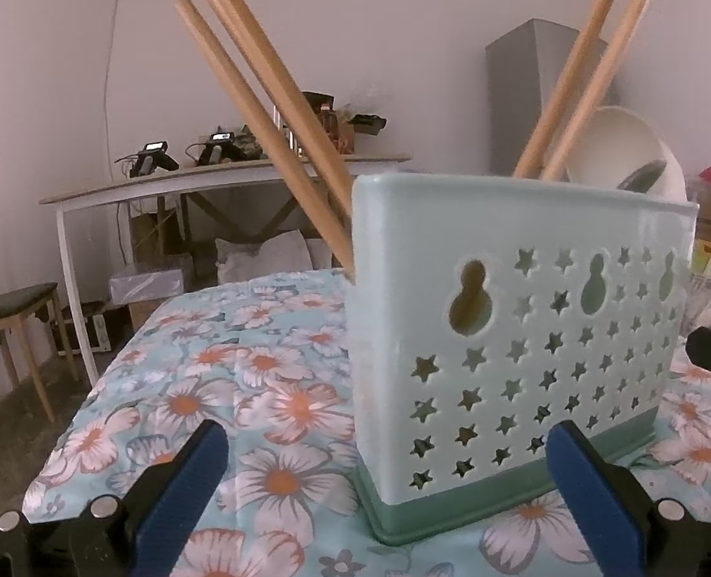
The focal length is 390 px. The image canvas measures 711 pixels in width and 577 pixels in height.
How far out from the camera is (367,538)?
0.457ft

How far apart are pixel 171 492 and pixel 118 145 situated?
2.747 m

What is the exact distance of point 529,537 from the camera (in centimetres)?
12.5

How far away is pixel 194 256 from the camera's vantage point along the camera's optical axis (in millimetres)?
1598

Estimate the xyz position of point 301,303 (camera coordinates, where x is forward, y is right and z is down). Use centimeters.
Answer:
(43.2, -6.0, 1.6)

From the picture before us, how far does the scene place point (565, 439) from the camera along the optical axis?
0.285ft

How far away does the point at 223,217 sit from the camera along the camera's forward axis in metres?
2.070

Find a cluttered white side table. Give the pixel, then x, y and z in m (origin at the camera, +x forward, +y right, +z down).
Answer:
[229, 182], at (1.110, -0.379, -0.320)

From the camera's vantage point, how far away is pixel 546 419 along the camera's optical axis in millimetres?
147

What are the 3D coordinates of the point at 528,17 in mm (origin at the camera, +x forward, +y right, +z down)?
(2153, 1200, -2008)

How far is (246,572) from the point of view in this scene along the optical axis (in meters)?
0.116

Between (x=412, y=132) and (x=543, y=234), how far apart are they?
240.6cm

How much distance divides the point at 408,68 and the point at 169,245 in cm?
176.6

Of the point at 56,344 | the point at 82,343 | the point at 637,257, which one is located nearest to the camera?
the point at 637,257

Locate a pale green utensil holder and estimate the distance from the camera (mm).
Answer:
(517, 246), 122 mm

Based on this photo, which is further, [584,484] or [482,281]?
[482,281]

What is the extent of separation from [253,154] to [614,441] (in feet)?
4.597

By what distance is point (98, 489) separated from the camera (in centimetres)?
14.8

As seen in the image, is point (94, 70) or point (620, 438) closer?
point (620, 438)

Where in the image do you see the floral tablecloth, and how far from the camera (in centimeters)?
(267, 400), 23.0 centimeters
